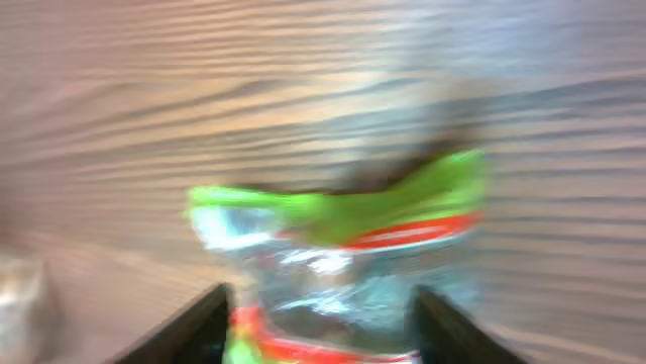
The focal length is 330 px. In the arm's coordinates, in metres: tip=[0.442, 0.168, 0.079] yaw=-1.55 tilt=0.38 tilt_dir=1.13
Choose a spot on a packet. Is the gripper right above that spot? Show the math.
Packet: pixel (338, 252)
Where the gripper would land: (364, 226)
Error right in the picture ≈ -0.012 m
Error up in the picture ≈ -0.015 m
Picture right, in the arm's axes = (cos(yaw), sin(yaw)) = (cos(-1.55), sin(-1.55)) = (0.021, -1.000)
Picture up, in the arm's axes = (-sin(yaw), cos(yaw)) = (1.000, 0.021)
Move = error right × picture right + error up × picture up = -0.012 × (0.021, -1.000) + (-0.015) × (1.000, 0.021) = (-0.015, 0.012) m
Goal = tip + move = (0.442, 0.168) + (-0.015, 0.012) = (0.427, 0.180) m
Length of the move = √((-0.015)² + 0.012²) = 0.019 m
Lined up (within 0.02 m)? 0.019 < 0.02, so yes
